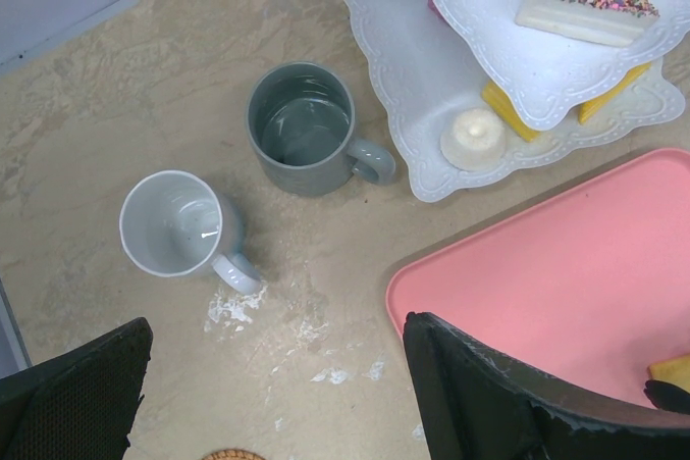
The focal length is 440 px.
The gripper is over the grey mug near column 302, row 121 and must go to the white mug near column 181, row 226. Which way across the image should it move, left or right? left
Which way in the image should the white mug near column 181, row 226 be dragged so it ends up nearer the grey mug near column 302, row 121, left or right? right
